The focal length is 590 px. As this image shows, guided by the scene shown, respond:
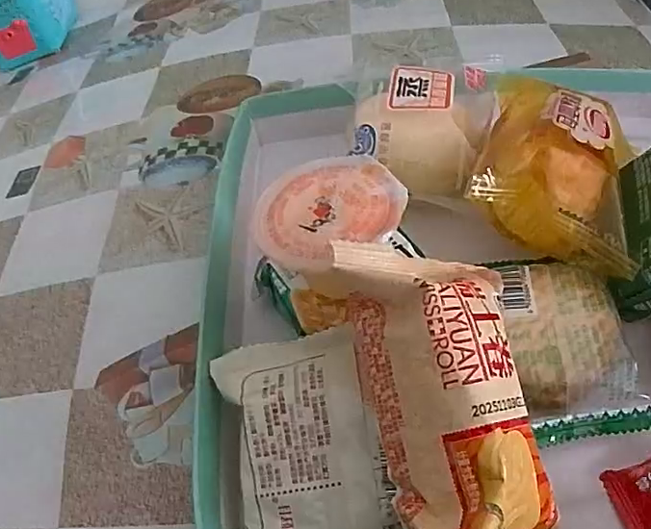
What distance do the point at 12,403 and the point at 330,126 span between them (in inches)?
8.06

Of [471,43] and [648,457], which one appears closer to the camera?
[648,457]

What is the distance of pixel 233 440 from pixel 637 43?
34.7 centimetres

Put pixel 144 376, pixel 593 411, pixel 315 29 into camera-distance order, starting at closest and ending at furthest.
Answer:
pixel 593 411 → pixel 144 376 → pixel 315 29

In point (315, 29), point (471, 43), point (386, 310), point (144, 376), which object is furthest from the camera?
point (315, 29)

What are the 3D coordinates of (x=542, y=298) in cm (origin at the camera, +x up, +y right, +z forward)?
(-1.1, 7.6, 20.0)

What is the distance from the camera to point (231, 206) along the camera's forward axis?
259mm

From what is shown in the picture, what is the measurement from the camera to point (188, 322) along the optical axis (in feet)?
0.816

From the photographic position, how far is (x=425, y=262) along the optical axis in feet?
0.534

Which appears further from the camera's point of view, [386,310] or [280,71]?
[280,71]

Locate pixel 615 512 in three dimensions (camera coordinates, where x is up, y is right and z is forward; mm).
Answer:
(-81, 96, 168)

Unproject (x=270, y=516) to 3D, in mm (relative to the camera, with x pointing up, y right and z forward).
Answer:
(-76, -19, 169)

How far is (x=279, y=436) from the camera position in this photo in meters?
0.177

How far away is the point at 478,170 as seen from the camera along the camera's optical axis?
21.3 cm

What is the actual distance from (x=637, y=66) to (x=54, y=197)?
0.355 meters

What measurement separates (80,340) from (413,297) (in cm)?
17.1

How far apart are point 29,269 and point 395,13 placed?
0.284 m

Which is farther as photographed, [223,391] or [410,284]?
[223,391]

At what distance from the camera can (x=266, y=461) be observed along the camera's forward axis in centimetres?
17.5

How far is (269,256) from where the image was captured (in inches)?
7.00

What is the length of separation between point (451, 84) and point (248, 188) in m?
0.105

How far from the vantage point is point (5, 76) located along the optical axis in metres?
0.457

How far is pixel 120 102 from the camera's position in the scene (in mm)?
372
